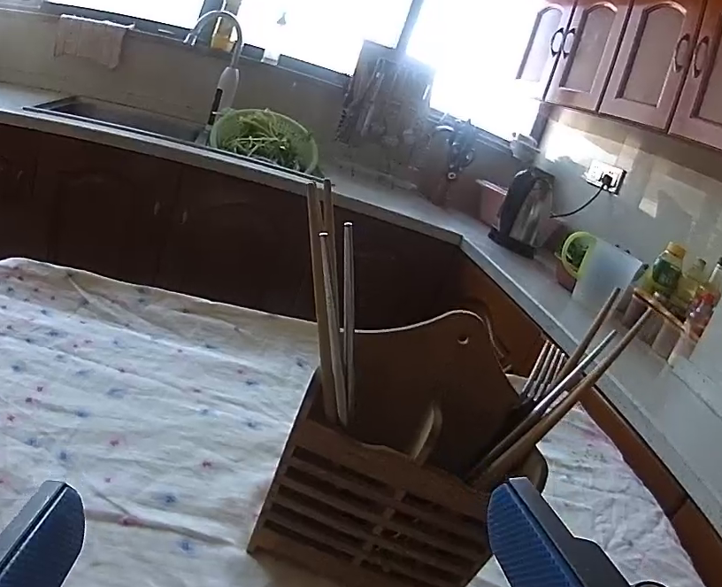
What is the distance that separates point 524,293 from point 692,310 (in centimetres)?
48.7

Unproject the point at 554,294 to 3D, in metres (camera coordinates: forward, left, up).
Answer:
(1.207, -0.447, 0.003)

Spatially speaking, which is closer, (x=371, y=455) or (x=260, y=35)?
(x=371, y=455)

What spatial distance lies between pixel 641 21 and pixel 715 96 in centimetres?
39.2

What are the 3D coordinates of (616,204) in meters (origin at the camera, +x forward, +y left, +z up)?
(1.657, -0.851, 0.299)

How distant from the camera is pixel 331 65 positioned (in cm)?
188.2

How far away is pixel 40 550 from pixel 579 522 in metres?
0.548

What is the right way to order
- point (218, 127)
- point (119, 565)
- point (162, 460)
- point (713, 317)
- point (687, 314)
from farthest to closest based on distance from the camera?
point (218, 127), point (687, 314), point (713, 317), point (162, 460), point (119, 565)

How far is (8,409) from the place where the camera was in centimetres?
34.4

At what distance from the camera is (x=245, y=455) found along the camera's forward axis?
1.370 ft

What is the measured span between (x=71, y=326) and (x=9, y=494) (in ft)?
0.759

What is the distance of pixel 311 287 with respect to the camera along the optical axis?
4.623 ft

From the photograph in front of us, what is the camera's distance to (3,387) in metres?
0.364

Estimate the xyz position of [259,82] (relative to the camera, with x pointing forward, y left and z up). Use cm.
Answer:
(169.2, 31.5, 70.0)

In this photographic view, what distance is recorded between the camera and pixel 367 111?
1630 mm

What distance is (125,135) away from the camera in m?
1.148

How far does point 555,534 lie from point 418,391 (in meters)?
0.257

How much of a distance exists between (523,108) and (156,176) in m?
1.541

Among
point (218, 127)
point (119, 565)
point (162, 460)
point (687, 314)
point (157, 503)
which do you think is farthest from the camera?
point (218, 127)

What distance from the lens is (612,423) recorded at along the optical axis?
0.781 meters

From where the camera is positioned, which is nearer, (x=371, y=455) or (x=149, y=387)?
(x=371, y=455)

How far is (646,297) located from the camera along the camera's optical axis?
1.208 m

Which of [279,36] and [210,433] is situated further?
[279,36]
